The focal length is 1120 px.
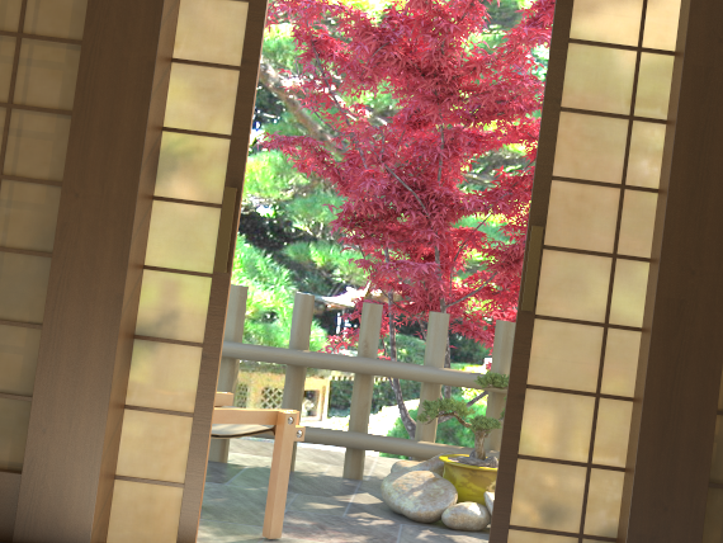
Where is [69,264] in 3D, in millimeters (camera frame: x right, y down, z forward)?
(-985, -24, 3904)

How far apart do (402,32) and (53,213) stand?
3304 millimetres

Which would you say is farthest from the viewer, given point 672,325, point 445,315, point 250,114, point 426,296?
point 426,296

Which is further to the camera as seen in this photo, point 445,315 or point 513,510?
point 445,315

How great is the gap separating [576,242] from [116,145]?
1634 millimetres

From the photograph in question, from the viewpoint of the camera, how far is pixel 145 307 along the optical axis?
4091 mm

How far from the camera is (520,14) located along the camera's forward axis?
33.5 ft

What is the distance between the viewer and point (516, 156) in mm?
10192

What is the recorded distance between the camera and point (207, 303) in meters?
4.07

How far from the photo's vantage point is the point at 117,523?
4078 mm

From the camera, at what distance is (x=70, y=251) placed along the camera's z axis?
3.90 m

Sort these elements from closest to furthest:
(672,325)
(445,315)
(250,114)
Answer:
1. (672,325)
2. (250,114)
3. (445,315)

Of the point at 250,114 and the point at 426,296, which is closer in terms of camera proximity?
the point at 250,114

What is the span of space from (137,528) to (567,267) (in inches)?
70.3

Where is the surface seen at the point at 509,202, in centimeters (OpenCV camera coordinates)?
(92, -43, 697)

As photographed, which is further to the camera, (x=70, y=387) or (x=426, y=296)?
(x=426, y=296)

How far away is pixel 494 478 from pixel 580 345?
1.99m

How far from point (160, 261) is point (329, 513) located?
1948 mm

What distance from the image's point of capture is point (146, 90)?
390cm

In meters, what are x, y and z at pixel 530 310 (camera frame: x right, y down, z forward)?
(0.59, 0.14, 3.92)

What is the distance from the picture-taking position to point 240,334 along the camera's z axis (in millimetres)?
6683

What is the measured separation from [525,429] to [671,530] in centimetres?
61

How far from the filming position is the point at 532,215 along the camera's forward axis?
157 inches
